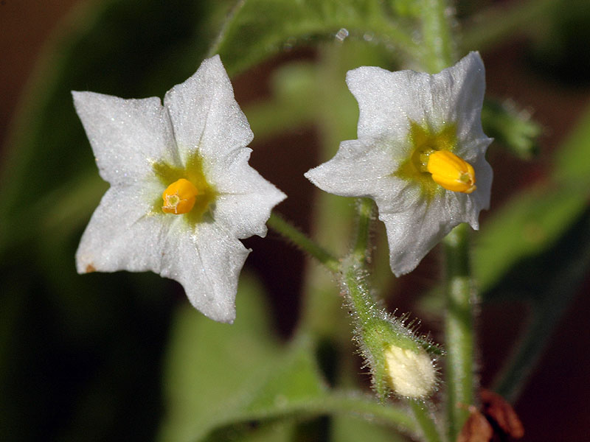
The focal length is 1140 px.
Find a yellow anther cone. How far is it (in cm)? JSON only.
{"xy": [451, 172], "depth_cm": 7.0}
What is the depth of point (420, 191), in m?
0.072
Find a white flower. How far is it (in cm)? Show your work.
Position in the image: (176, 188)
Endpoints: (165, 96), (205, 314)
Size in the image = √((205 - 165)² + (314 - 96)²) = 222 px
Physical size ≈ 1.4 cm
Distance = focal length × physical size / size in the image = 1140 × 1.4 / 222 = 7.2 cm
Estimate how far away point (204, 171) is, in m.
0.075
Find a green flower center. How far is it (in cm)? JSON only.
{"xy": [422, 155], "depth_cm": 7.3}
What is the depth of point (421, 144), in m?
0.072
